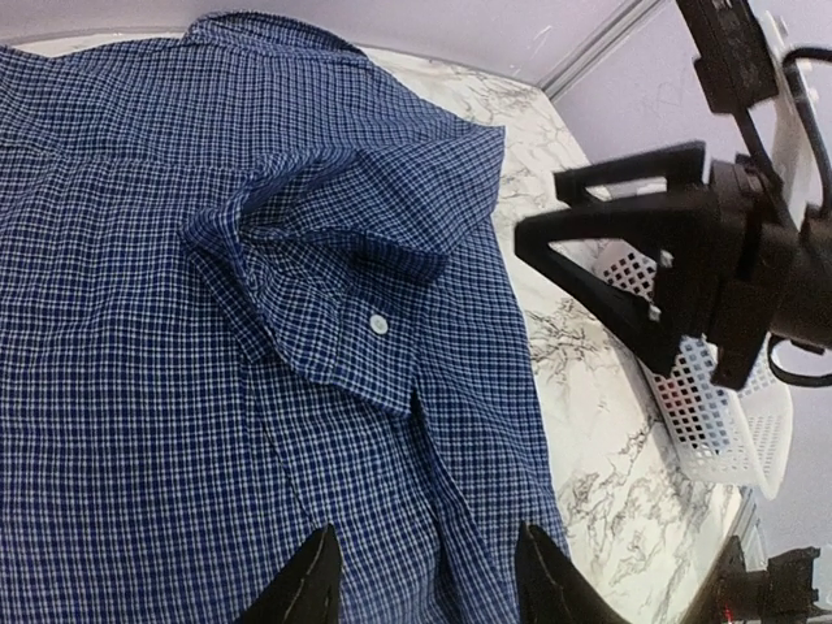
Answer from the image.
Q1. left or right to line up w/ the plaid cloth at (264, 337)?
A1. left

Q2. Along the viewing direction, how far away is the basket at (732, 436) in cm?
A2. 34.1

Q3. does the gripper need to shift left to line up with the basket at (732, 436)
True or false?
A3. false

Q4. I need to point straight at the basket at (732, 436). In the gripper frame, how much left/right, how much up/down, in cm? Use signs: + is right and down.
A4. 29.6, 15.6

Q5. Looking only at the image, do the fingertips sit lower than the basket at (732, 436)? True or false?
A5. true

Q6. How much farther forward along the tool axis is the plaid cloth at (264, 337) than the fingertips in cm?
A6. 14.5

